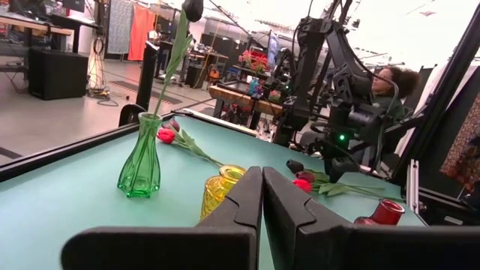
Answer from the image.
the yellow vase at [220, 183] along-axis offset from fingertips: 191 millimeters.
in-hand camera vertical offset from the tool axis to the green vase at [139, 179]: Down 136 millimeters.
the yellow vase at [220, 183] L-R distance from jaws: Left 39 millimeters.
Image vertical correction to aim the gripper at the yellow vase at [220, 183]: Down.
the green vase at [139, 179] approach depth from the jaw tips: 235 millimeters.
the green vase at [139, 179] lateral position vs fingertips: Left 170 millimeters.
